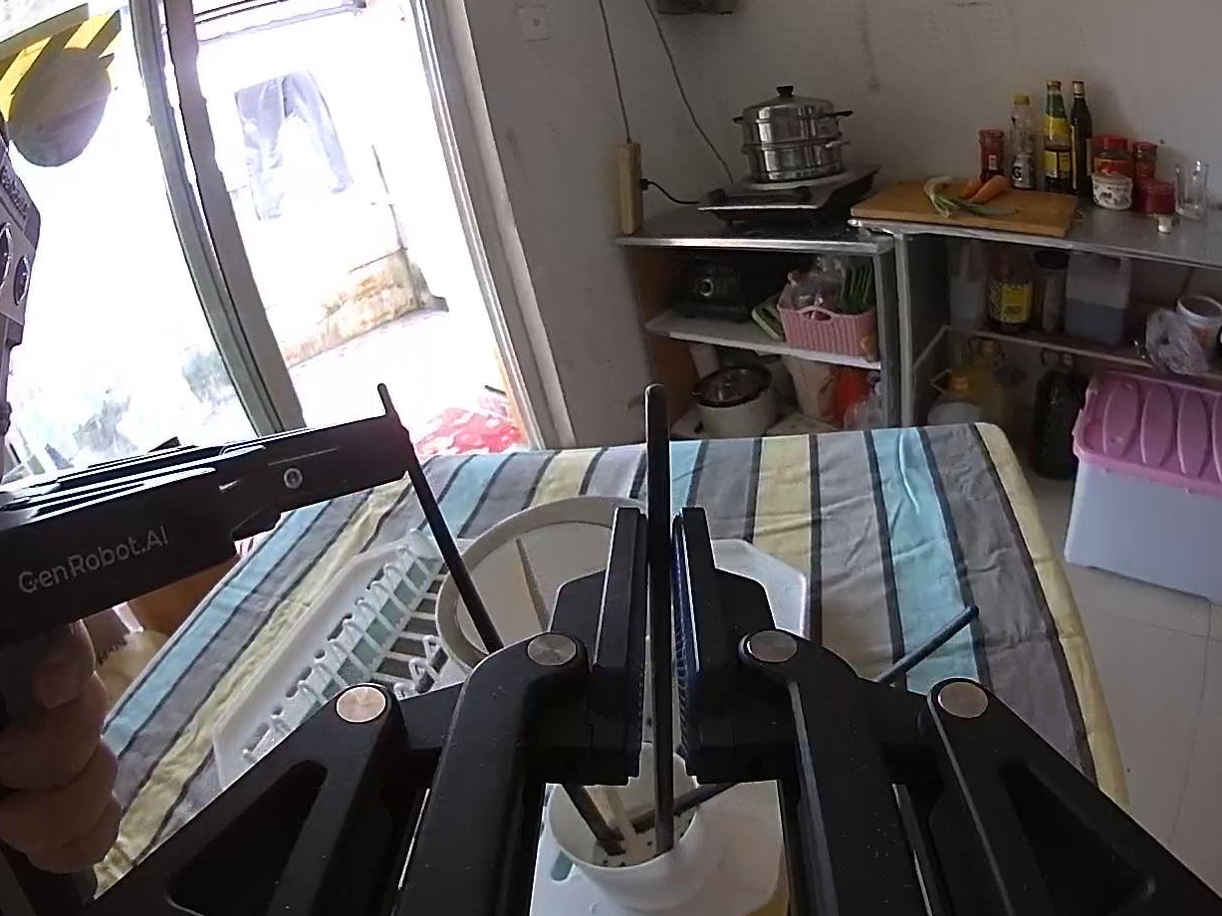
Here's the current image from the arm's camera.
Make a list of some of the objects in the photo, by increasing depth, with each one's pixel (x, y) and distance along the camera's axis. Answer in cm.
- white round plate: [518, 568]; 37.3 cm
- white plastic dish rack: [375, 619]; 40.9 cm
- wooden cutting board: [1033, 212]; 98.2 cm
- green bottle: [1058, 177]; 112.2 cm
- pink plastic basket: [823, 330]; 131.0 cm

